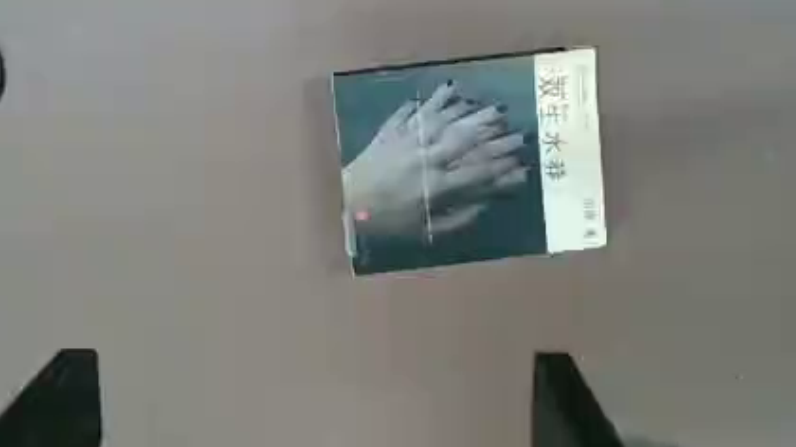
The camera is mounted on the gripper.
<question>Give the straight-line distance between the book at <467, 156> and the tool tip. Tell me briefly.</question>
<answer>Estimated at 44.3 centimeters.</answer>
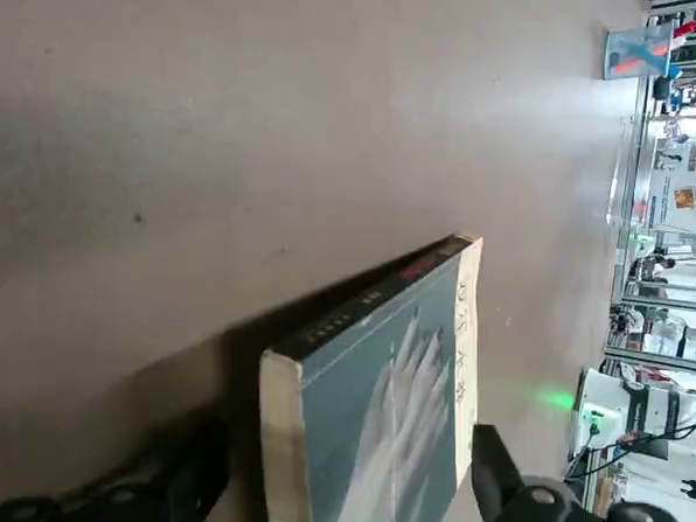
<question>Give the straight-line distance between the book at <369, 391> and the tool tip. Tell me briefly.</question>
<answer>Estimated at 1.7 centimeters.</answer>
